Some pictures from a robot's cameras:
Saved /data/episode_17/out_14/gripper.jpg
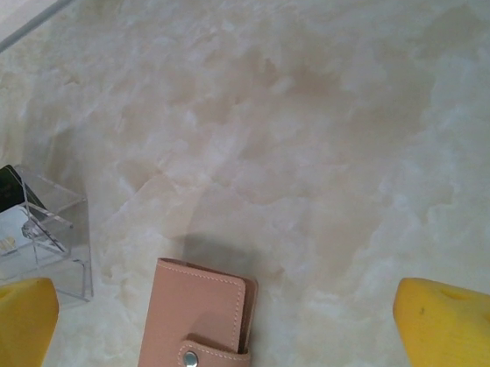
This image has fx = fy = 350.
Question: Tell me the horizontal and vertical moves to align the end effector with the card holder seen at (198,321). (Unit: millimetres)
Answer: left 16 mm and down 108 mm

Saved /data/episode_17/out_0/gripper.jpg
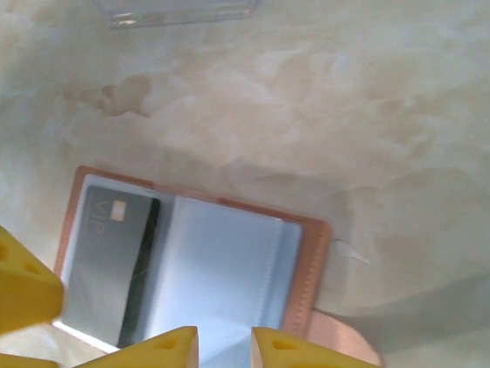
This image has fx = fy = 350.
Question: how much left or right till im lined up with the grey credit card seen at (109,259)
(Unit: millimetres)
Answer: left 65 mm

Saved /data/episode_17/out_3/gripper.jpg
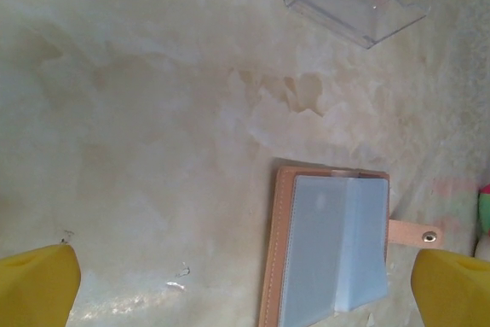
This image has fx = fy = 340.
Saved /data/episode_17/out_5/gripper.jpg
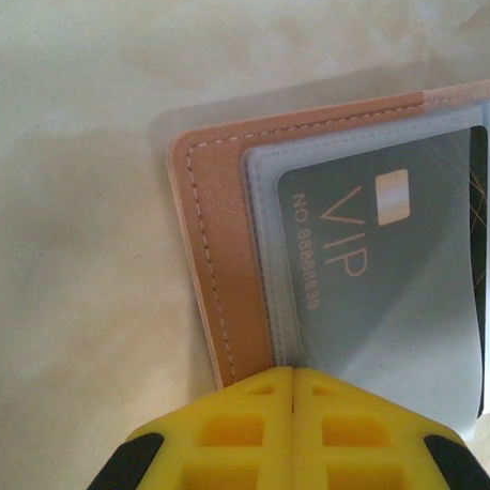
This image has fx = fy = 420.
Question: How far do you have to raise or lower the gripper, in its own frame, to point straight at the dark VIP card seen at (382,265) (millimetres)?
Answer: up 24 mm

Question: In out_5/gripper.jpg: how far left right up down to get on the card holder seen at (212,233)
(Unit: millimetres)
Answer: left 15 mm and up 38 mm

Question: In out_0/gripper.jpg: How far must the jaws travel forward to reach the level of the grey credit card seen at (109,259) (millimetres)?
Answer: 98 mm

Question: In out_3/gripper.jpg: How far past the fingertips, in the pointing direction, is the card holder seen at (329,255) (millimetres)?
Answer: 99 mm

